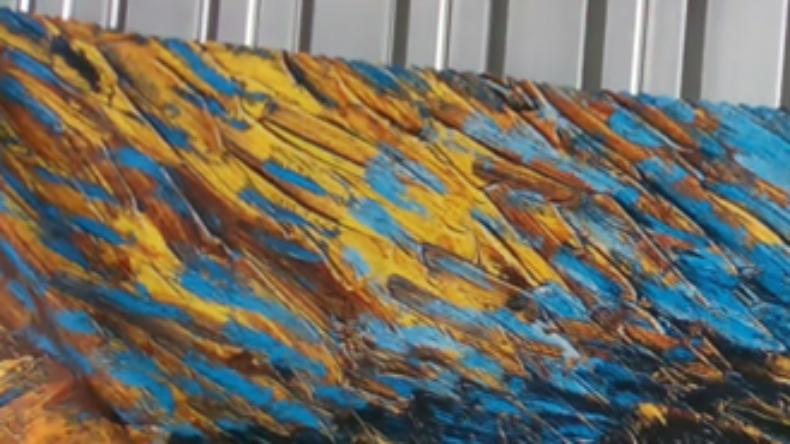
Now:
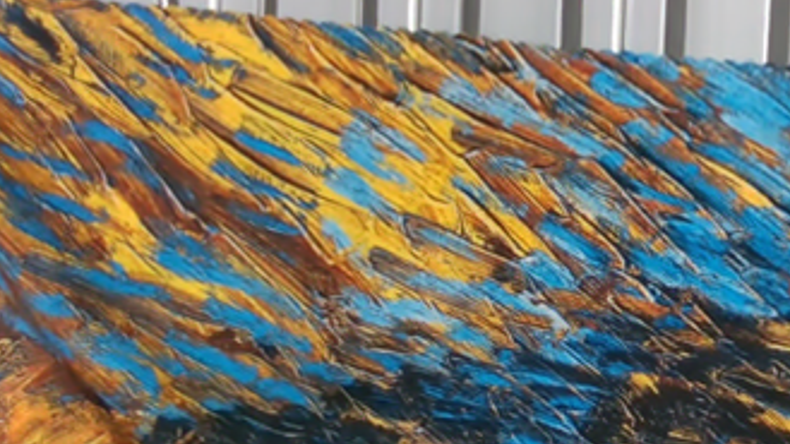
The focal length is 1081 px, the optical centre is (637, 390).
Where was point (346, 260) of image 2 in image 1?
[365, 286]
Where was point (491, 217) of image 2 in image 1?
[507, 248]
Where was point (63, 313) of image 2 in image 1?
[86, 329]
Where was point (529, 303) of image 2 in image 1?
[541, 332]
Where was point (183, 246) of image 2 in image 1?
[207, 269]
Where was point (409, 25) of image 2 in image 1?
[436, 64]
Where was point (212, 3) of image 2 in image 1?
[248, 40]
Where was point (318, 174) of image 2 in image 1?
[341, 203]
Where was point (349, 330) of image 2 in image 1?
[364, 354]
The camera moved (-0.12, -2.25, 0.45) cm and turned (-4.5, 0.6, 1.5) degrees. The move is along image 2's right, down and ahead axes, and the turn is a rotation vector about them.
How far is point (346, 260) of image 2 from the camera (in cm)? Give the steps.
Match in image 1: (365, 286)
Lens distortion: small
Corrected for the turn = (365, 286) rotated by (4.5, -0.6, -1.5) degrees = (346, 207)
Parallax in y = 207 - 260 = -53 px
Pixels from centre = 207 - 390 = -183 px
Depth = (focal length × move down - pixels from centre × move ahead) / parallax = (1081 × (-2.25) - (-183) × 0.45) / (-53) = (-2432.25 - (-82.35)) / (-53) = -2349.9 / (-53) = 44.3 cm
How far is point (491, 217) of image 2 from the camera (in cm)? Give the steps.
Match in image 1: (507, 248)
Lens distortion: small
Corrected for the turn = (507, 248) rotated by (4.5, -0.6, -1.5) degrees = (489, 164)
Parallax in y = 164 - 217 = -53 px
Pixels from centre = 164 - 390 = -226 px
Depth = (focal length × move down - pixels from centre × move ahead) / parallax = (1081 × (-2.25) - (-226) × 0.45) / (-53) = (-2432.25 - (-101.7)) / (-53) = -2330.55 / (-53) = 44.0 cm
